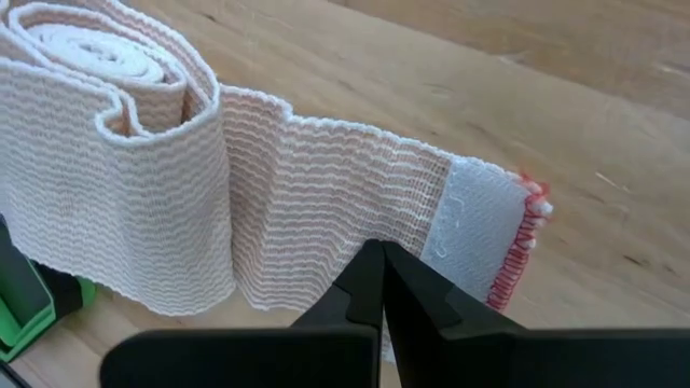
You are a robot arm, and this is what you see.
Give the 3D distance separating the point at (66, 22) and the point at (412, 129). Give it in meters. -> about 0.103 metres
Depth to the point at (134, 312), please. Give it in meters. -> about 0.173 metres
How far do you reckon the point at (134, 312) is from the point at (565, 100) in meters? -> about 0.199 metres
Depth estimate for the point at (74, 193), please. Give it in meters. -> about 0.097 metres
